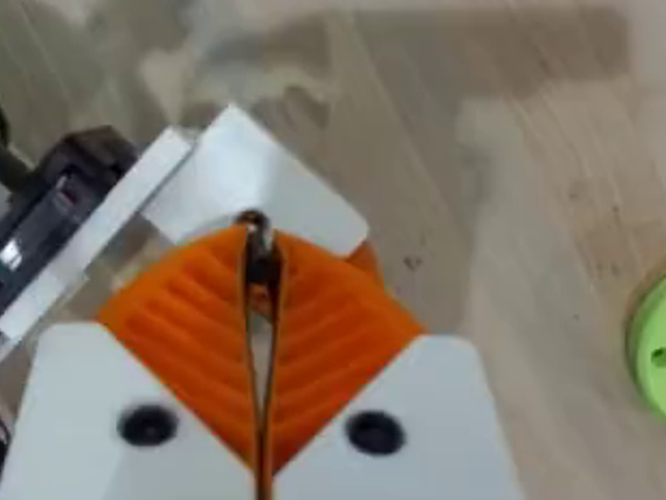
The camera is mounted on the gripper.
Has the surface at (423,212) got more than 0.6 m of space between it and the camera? No
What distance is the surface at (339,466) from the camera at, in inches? Around 4.4 in
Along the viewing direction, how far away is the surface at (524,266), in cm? Around 38.6 cm
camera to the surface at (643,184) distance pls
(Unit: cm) Around 37.6 cm
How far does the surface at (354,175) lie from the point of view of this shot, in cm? Around 37.6 cm
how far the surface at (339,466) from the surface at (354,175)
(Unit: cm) Around 27.2 cm
